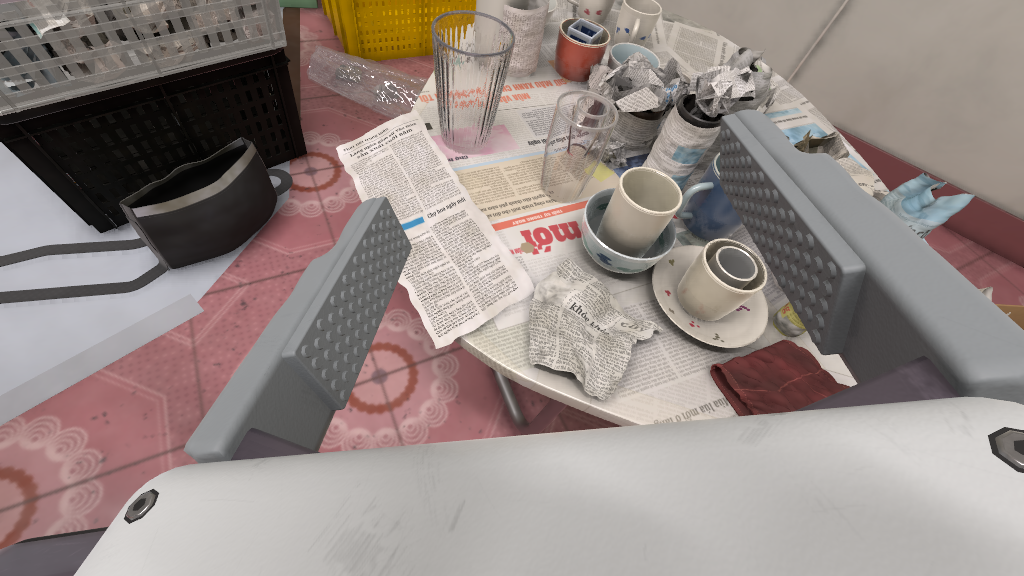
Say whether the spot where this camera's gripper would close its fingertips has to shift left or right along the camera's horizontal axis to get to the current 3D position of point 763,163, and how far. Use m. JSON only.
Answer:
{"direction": "right", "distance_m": 0.046}

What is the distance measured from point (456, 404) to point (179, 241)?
0.53 metres

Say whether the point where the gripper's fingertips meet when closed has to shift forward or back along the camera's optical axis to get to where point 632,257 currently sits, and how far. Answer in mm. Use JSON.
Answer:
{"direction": "forward", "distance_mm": 308}

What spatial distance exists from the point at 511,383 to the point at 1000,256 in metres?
1.38

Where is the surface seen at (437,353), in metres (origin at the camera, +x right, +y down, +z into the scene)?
(-0.129, 0.113, 0.759)

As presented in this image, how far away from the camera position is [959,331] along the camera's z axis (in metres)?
0.06

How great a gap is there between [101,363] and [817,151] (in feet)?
3.69

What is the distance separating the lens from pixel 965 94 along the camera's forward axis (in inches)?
40.04

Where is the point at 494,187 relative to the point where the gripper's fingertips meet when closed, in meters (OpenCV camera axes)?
(-0.033, -0.094, 0.407)

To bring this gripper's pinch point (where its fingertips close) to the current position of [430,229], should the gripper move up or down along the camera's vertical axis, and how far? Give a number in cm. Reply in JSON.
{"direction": "up", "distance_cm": 3.4}

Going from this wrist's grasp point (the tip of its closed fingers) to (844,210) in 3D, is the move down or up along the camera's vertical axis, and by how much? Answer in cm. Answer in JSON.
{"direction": "down", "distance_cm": 1.7}

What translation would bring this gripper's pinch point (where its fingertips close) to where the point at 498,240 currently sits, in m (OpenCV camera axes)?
(-0.026, -0.023, 0.358)

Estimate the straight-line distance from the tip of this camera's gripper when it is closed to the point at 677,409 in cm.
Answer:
35.1

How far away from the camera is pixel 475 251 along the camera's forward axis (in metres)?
0.48

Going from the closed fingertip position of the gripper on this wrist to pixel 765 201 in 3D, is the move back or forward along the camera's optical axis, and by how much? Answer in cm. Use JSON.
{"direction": "back", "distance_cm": 4.2}

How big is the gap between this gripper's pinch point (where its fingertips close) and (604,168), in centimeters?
49.3

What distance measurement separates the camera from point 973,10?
3.051ft

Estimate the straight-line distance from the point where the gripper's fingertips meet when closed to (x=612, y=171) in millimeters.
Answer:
494

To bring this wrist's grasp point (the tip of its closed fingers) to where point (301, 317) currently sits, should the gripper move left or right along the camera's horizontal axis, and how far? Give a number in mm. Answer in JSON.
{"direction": "left", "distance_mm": 61}

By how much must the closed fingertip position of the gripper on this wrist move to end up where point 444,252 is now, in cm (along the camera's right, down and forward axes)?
(-8.5, -0.7, 33.7)
